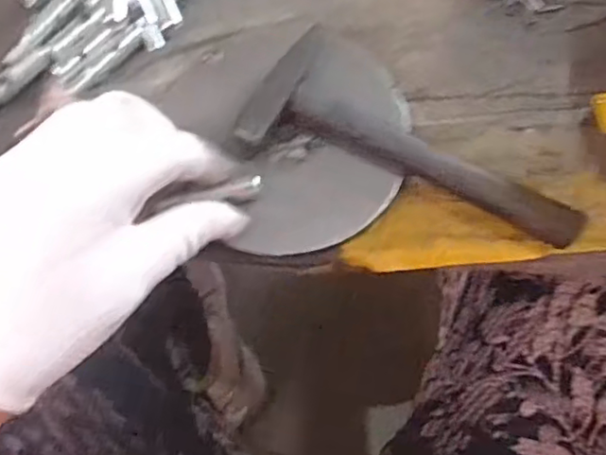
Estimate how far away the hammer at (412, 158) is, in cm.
31.8
